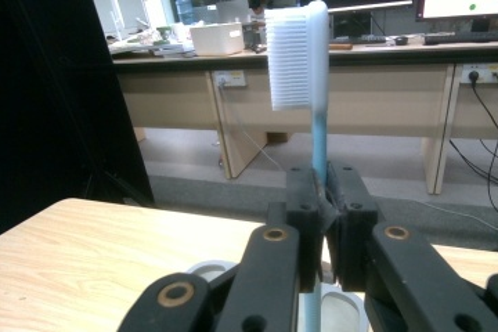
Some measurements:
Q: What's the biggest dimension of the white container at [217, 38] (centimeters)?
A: 25.6 cm.
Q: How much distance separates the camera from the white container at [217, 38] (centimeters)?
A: 148.3 cm.
